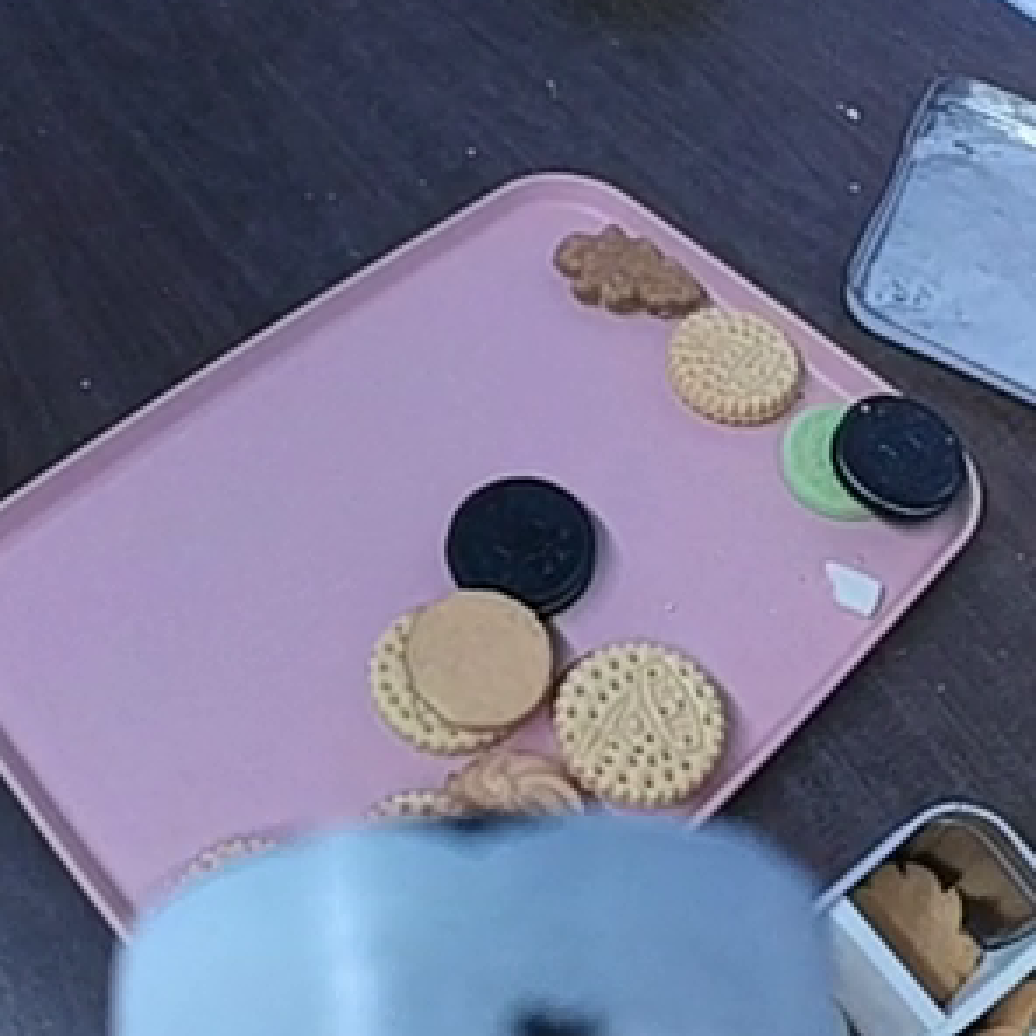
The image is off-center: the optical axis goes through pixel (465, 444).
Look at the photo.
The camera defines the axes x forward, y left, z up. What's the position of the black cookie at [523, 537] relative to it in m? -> (0.363, -0.017, -0.029)
